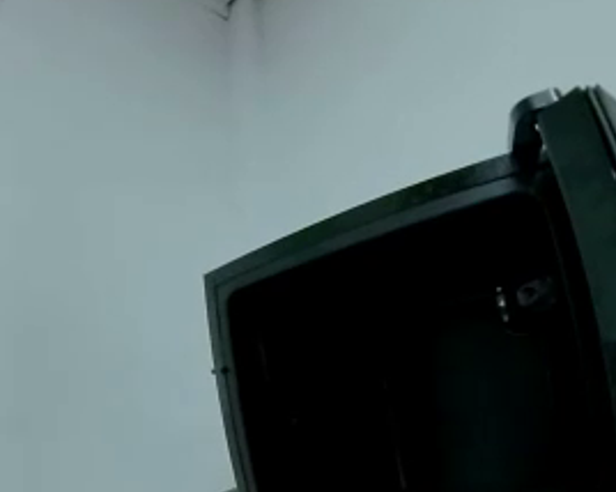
what is distance of pixel (x=157, y=470) to the camera
=> Somewhere near 791 mm.
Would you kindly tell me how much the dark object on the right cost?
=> I'm sorry, but the photo can't show how much the dark object cost.
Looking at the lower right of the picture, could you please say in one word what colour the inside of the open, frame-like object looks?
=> Black
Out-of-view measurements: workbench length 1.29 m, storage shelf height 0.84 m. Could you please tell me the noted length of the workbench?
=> The workbench is noted as 1.29 m long.
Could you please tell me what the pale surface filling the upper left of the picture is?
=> A plain, pale wall
